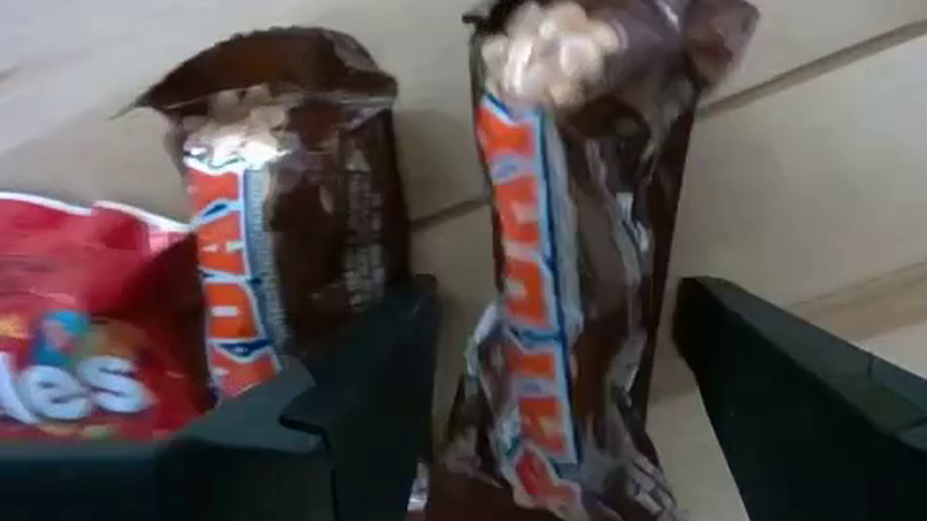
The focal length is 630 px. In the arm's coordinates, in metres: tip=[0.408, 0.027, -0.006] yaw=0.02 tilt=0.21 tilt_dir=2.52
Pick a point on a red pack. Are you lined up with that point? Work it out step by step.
Red pack: pixel (22, 352)
Where the gripper would land: (580, 311)
Offset right in the picture ≈ -0.091 m
Offset up in the picture ≈ -0.005 m
Picture right, in the arm's axes = (cos(yaw), sin(yaw)) = (cos(0.02), sin(0.02)) = (1.000, 0.020)
Picture up, in the arm's axes = (-sin(yaw), cos(yaw)) = (-0.020, 1.000)
Move = offset right × picture right + offset up × picture up = -0.091 × (1.000, 0.020) + (-0.005) × (-0.020, 1.000) = (-0.091, -0.007) m
Goal = tip + move = (0.408, 0.027) + (-0.091, -0.007) = (0.317, 0.020) m
Distance to move = √((-0.091)² + (-0.007)²) = 0.091 m
Lined up (within 0.02 m)? 0.091 ≥ 0.02, so no
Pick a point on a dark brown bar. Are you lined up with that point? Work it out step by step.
Dark brown bar: pixel (570, 191)
Where the gripper would land: (580, 311)
Offset right in the picture ≈ 0.000 m
Offset up in the picture ≈ 0.026 m
Picture right, in the arm's axes = (cos(yaw), sin(yaw)) = (cos(0.02), sin(0.02)) = (1.000, 0.020)
Picture up, in the arm's axes = (-sin(yaw), cos(yaw)) = (-0.020, 1.000)
Move = offset right × picture right + offset up × picture up = 0.000 × (1.000, 0.020) + 0.026 × (-0.020, 1.000) = (-0.001, 0.026) m
Goal = tip + move = (0.408, 0.027) + (-0.001, 0.026) = (0.407, 0.053) m
Distance to move = √((-0.001)² + 0.026²) = 0.026 m
Lined up (within 0.02 m)? 0.026 ≥ 0.02, so no
